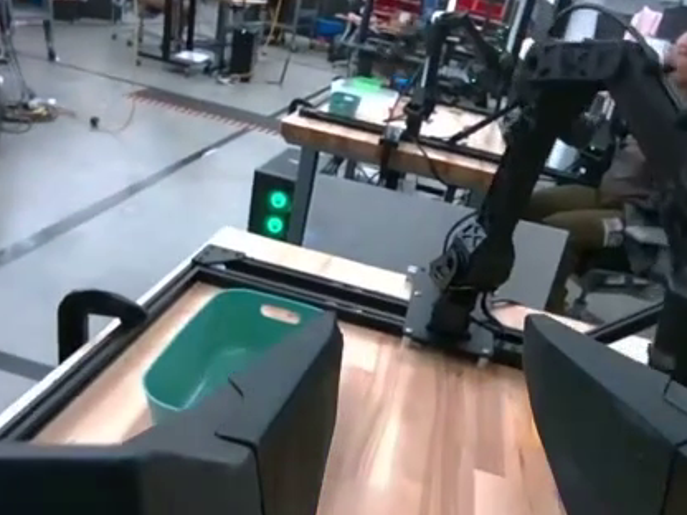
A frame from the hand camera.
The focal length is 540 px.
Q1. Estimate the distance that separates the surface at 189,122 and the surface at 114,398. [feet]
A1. 14.0

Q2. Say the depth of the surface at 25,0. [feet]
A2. 18.1

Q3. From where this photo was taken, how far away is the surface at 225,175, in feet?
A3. 11.9

